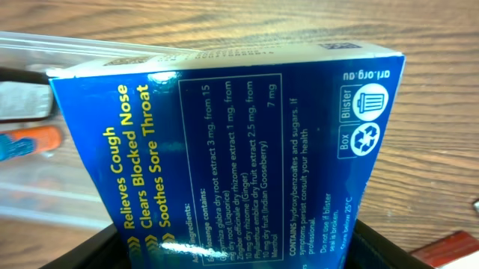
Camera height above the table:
10 in
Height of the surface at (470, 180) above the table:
0 in
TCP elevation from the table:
7 in
